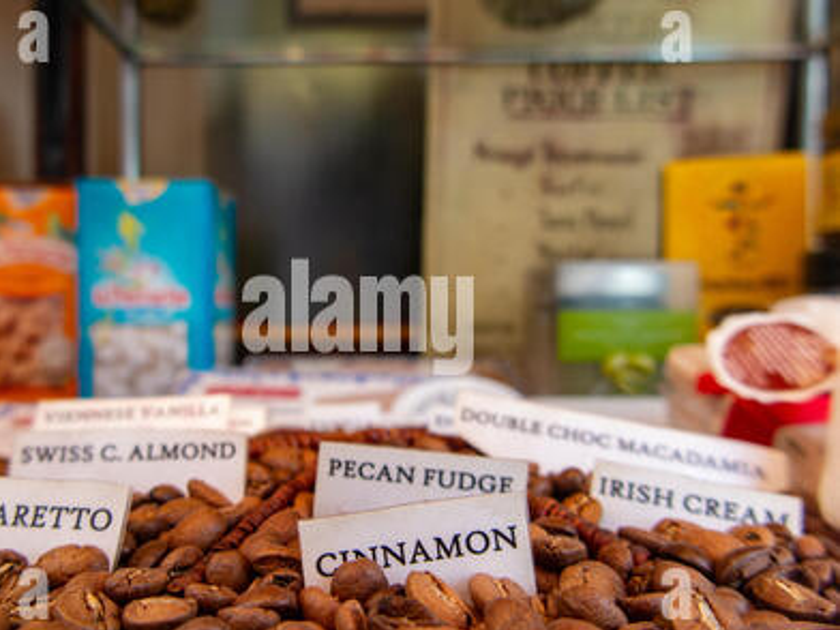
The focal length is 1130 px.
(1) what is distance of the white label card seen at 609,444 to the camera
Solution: 21.1 cm.
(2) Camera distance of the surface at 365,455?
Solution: 18.5 cm.
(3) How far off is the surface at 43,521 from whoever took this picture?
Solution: 18.3 cm.
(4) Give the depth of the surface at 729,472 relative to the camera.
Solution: 21.0 cm.
